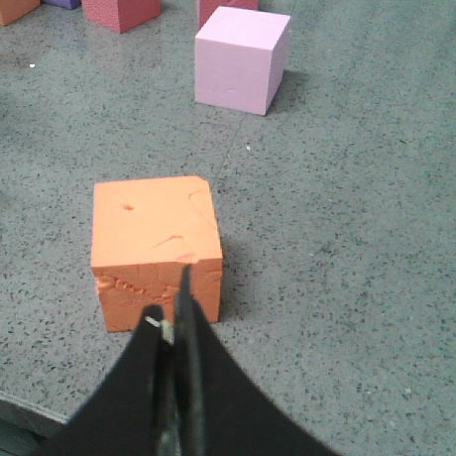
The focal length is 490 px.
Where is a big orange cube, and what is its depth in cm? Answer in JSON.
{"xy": [156, 250], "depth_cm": 23.5}
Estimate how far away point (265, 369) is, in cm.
25.4
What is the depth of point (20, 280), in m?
0.299
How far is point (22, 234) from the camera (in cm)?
32.5
